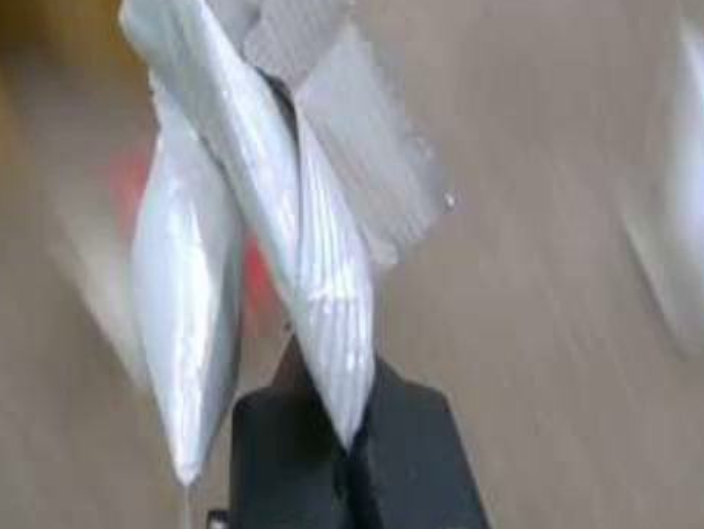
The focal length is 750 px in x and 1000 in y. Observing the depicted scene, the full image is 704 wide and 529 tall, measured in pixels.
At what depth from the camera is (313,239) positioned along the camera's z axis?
11.7cm

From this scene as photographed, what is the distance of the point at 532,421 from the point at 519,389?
0.064 feet

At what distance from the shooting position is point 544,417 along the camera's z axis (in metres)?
0.43

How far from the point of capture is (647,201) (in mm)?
525

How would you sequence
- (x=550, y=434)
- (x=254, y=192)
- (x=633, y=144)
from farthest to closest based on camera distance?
(x=633, y=144), (x=550, y=434), (x=254, y=192)

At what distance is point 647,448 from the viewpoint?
1.348 ft

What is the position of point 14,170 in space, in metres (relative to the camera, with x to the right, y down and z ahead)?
(-0.316, -0.067, 0.670)

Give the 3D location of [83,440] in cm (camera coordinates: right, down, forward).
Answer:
(-17.8, 8.6, 47.0)

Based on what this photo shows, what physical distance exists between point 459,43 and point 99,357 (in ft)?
1.22

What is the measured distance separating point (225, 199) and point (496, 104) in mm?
517

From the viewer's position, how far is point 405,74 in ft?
2.18

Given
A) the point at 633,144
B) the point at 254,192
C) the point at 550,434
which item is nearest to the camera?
the point at 254,192

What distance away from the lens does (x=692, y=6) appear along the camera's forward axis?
2.162 ft

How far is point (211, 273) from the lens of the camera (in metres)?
0.12

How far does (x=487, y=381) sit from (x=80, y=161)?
409mm

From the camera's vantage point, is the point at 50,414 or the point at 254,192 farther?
the point at 50,414

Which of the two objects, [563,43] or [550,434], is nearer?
[550,434]

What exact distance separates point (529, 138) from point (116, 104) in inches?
15.01

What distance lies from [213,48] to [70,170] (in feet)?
1.94

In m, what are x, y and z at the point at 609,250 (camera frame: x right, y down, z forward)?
(0.162, -0.005, 0.502)

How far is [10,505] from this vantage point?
0.45 m

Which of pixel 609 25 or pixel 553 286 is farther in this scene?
pixel 609 25

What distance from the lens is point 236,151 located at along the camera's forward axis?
0.392ft
